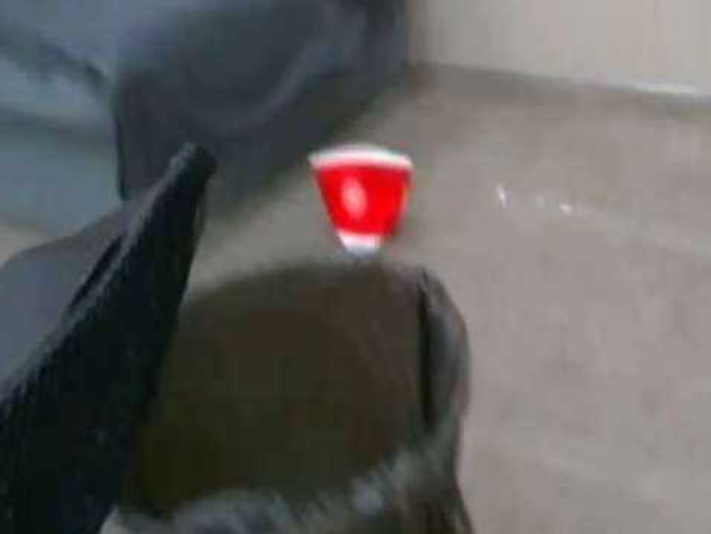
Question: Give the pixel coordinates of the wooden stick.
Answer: No wooden stick in view

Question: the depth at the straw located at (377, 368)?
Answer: Can't see any straw

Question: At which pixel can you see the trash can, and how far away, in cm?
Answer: (302, 467), 61.6 centimeters

